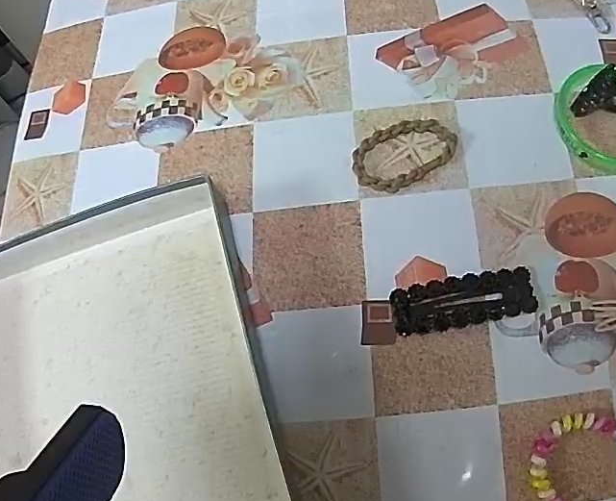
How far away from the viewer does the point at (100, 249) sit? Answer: approximately 37.1 cm
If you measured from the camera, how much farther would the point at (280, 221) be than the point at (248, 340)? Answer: approximately 5.7 cm
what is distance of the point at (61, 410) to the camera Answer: approximately 33.8 cm
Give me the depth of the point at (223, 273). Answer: approximately 35.0 cm
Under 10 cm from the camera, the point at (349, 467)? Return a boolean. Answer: false
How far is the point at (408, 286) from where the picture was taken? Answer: approximately 32.4 cm
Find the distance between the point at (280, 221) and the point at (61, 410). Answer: approximately 18.2 cm
